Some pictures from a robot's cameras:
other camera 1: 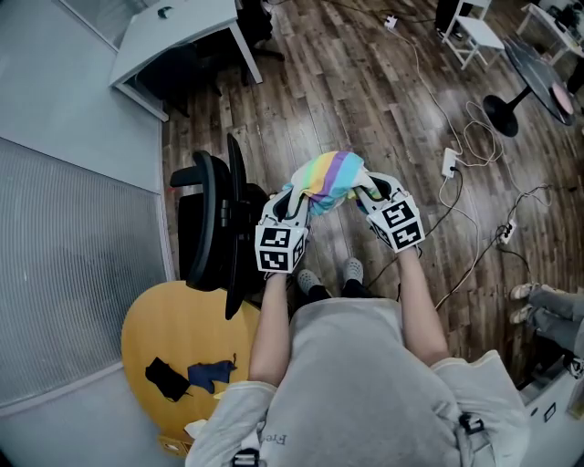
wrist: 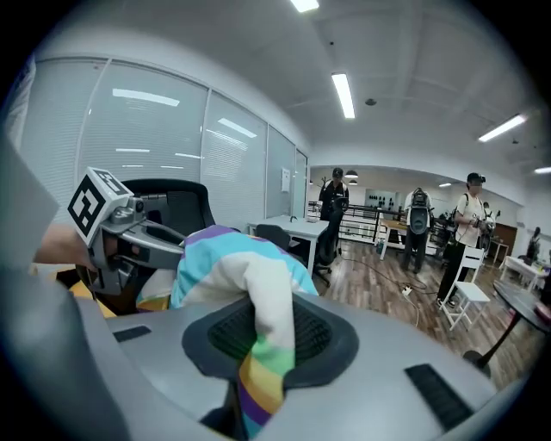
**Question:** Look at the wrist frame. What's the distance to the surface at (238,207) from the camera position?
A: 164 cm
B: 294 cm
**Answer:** A

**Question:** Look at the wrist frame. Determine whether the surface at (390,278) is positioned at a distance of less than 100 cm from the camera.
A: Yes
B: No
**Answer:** B

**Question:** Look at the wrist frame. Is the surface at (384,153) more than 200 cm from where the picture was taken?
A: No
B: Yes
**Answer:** B

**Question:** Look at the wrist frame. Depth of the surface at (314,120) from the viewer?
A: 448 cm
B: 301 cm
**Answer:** B

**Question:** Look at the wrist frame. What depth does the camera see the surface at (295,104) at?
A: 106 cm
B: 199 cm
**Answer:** B

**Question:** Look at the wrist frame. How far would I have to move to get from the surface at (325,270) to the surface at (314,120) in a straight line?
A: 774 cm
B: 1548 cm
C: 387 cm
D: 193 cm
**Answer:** C

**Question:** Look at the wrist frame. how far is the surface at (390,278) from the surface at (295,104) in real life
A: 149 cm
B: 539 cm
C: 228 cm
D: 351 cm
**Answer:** D

